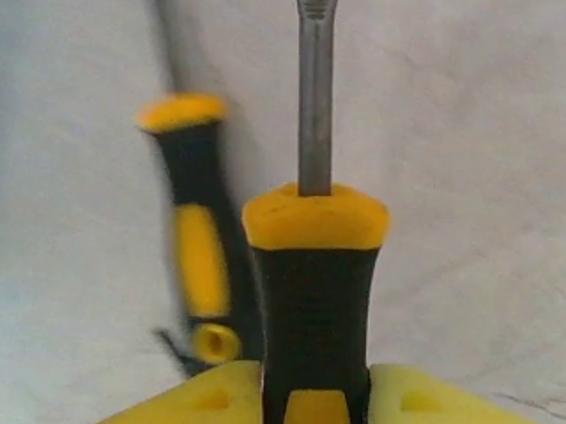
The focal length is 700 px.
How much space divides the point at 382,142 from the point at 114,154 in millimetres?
61

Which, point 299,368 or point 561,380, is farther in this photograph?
point 561,380

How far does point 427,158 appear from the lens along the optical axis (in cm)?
13.9

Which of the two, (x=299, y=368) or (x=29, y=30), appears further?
(x=29, y=30)

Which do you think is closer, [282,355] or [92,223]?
[282,355]

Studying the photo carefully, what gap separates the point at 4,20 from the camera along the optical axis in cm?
15.9

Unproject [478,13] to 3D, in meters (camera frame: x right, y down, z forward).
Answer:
(0.038, -0.039, 0.131)

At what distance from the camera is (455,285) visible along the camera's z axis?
0.142m

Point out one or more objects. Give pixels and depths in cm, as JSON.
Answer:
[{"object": "driver", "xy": [315, 246], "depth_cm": 7.9}]

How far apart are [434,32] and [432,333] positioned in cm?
6.1

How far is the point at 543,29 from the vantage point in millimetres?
129

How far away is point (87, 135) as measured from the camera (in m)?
0.159

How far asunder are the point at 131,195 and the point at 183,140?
24mm

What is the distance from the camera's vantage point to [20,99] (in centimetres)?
16.2

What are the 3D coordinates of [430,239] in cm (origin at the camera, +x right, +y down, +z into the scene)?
(3.0, 0.5, 14.2)

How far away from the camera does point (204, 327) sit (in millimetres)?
142

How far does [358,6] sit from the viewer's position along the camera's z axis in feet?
0.450

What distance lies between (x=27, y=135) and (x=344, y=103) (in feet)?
0.247
